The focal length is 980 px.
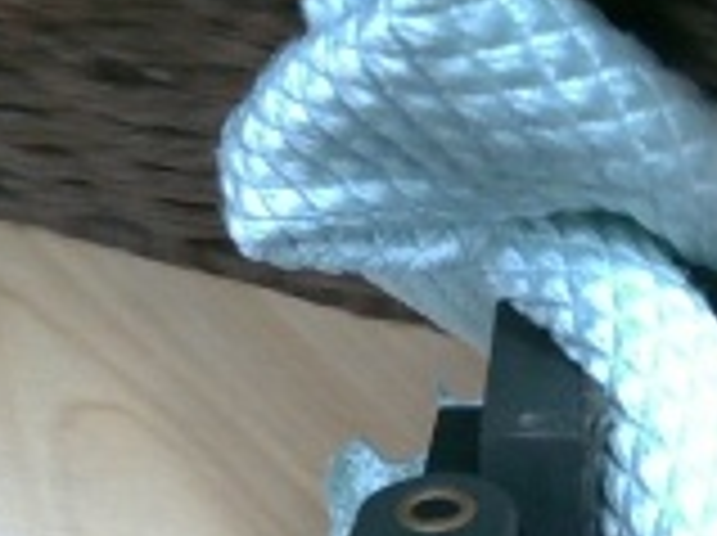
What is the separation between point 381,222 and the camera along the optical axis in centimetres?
8.8

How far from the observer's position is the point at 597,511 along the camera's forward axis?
7.6 cm

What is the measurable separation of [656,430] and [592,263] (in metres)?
0.016

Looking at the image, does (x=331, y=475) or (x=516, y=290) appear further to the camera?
(x=331, y=475)

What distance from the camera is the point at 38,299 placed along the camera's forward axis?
0.608 ft

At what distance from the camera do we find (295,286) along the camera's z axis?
174 mm

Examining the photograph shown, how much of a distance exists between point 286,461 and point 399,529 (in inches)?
3.92

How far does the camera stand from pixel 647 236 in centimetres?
8.4

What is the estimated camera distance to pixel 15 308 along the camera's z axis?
186 millimetres

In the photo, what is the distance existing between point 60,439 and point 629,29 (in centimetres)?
13.1

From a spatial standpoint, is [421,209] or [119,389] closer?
[421,209]

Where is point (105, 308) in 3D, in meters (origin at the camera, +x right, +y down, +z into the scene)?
(-0.042, 0.007, 0.182)

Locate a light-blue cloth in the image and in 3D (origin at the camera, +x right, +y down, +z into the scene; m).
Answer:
[516, 141], at (0.012, -0.010, 0.076)

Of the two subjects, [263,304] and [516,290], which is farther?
[263,304]

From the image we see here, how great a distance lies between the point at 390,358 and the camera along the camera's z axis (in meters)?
0.169

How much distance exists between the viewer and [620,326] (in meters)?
0.079

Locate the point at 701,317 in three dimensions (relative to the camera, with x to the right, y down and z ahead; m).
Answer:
(0.029, 0.004, 0.080)
